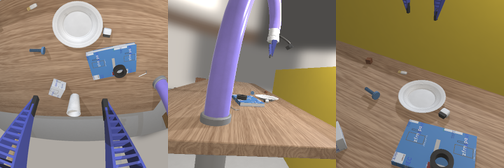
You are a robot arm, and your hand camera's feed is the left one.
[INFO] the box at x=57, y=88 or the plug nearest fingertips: The plug.
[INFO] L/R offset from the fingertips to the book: 12.3cm to the right.
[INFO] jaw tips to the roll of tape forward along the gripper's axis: 25.0cm.
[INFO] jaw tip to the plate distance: 27.6cm.
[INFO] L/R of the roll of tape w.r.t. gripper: Right.
